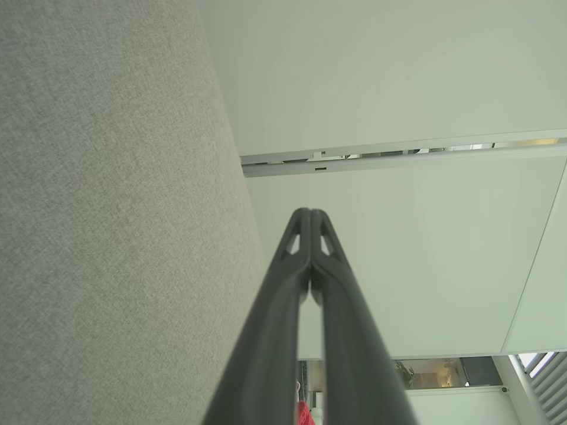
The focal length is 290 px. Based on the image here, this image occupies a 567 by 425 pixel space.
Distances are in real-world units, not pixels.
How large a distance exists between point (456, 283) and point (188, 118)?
3.743ft

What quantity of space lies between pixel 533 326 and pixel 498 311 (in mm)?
198

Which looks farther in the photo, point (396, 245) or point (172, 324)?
point (396, 245)

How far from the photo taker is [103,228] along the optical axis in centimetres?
19.4

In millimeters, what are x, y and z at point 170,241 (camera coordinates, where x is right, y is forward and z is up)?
(-101, 265, -26)

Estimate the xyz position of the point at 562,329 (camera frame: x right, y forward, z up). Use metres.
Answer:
(1.197, 1.130, -0.508)

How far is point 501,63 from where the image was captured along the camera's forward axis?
2.132ft

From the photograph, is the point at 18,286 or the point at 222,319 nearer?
the point at 18,286

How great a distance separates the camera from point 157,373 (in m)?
0.244

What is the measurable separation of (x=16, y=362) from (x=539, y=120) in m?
1.057

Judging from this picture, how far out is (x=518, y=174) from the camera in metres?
0.806

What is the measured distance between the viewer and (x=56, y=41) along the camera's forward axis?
161mm

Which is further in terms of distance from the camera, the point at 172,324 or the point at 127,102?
the point at 172,324

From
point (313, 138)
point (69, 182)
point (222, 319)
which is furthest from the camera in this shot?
point (313, 138)

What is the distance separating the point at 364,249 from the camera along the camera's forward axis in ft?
3.396

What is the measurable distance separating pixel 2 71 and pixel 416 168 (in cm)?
89.3

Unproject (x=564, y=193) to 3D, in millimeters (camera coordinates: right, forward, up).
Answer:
(882, 820, 57)

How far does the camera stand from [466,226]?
3.046 feet

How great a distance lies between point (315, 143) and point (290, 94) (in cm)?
15.6

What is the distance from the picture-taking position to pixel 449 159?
0.812m

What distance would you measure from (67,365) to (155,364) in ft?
0.268

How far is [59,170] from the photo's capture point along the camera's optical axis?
0.165 m

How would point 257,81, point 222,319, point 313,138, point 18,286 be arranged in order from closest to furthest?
1. point 18,286
2. point 222,319
3. point 257,81
4. point 313,138
